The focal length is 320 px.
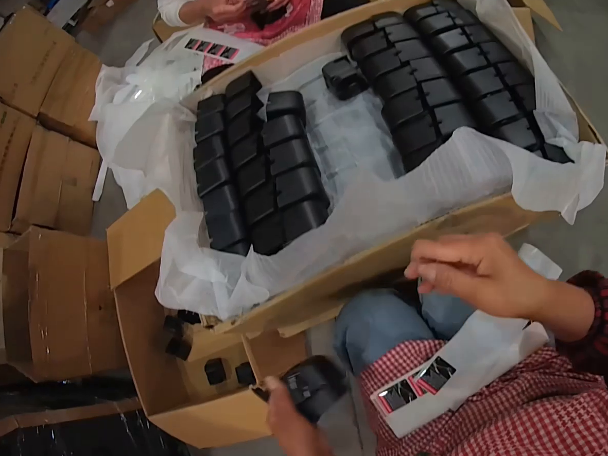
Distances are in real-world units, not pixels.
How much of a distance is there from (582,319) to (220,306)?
47.5 cm

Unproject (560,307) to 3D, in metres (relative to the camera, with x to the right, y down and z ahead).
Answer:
(0.214, 0.063, 0.196)

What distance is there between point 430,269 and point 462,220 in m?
0.16

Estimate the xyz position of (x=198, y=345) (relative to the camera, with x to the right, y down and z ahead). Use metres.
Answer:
(-0.398, 0.404, 1.043)

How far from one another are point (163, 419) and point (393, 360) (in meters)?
0.80

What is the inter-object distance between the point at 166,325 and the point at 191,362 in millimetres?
162

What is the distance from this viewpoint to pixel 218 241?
1.736 ft

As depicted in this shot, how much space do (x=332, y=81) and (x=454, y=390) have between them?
559 mm

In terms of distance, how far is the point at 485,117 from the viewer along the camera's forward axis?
1.380 ft

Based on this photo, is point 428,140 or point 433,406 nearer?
point 433,406

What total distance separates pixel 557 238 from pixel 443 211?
1.904ft

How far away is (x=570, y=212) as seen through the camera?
0.29 m

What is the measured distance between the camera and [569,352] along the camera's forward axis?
0.21m

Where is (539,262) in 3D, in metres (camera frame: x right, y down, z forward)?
(0.325, 0.041, 0.351)

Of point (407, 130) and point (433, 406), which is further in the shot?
point (407, 130)

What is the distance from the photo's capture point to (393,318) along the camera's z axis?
1.438ft

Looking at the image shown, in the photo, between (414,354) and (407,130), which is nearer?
(414,354)

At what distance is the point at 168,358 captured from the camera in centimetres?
98.3

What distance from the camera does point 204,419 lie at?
31.48 inches

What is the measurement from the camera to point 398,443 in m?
0.38

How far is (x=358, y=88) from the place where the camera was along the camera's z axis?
0.58 metres
